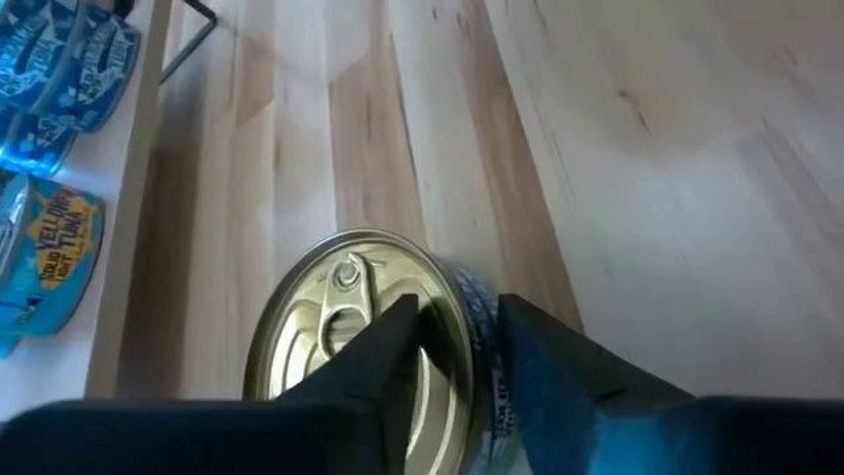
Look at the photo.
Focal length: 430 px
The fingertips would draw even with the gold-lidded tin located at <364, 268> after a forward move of 13 mm.
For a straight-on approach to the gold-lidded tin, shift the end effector 27 mm to the left and 8 mm up.
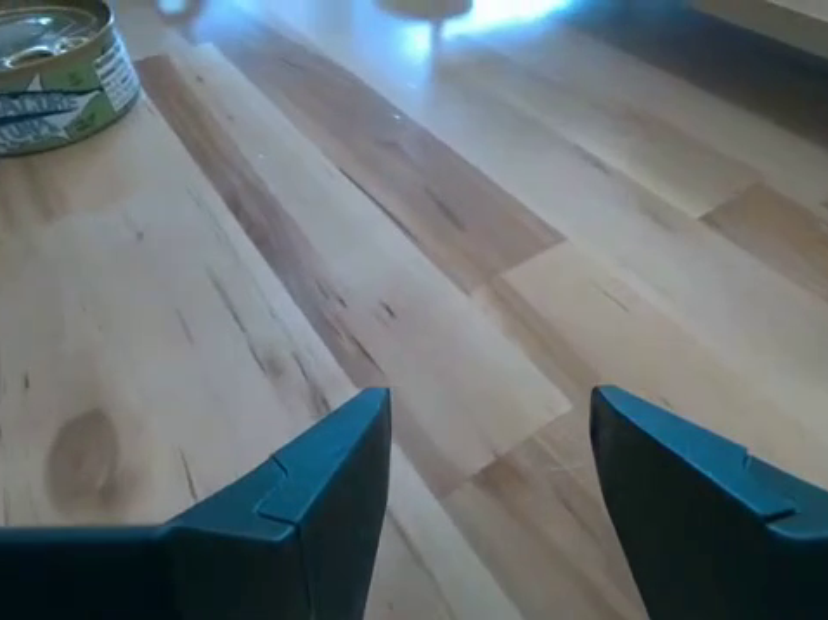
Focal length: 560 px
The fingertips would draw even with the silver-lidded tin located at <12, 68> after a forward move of 132 mm.
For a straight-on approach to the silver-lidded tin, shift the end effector 174 mm to the left and 68 mm up.
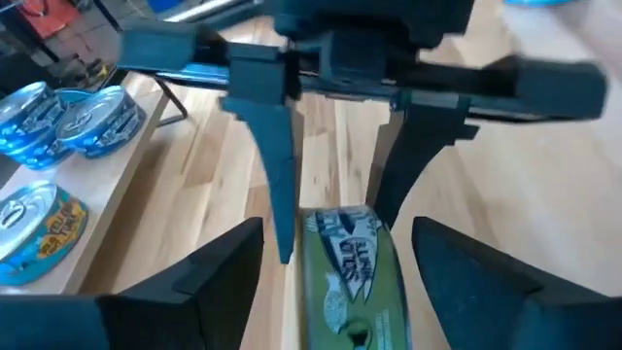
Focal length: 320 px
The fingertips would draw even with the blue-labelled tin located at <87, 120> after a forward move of 234 mm.
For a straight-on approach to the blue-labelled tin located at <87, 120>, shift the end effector 249 mm to the left and 0 mm up.
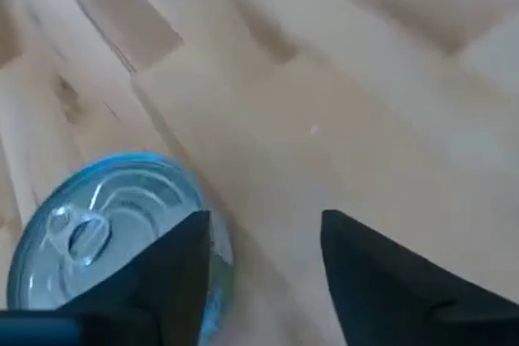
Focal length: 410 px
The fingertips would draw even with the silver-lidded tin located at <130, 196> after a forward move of 51 mm.
